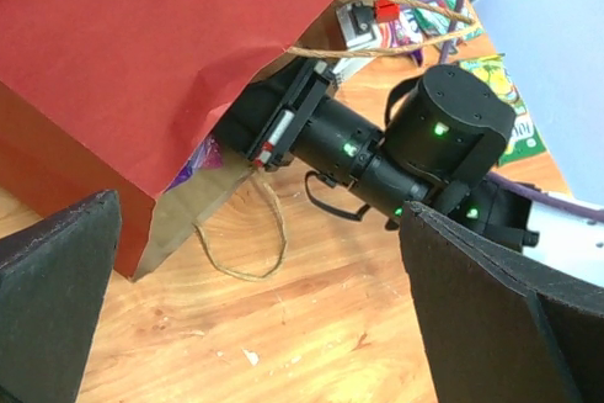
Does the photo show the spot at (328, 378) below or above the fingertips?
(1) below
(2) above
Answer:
(1)
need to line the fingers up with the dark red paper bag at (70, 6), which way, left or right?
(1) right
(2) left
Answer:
(2)
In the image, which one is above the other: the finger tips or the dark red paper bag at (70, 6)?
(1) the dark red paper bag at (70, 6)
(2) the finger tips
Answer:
(1)
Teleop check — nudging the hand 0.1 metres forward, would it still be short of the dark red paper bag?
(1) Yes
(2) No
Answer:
(1)
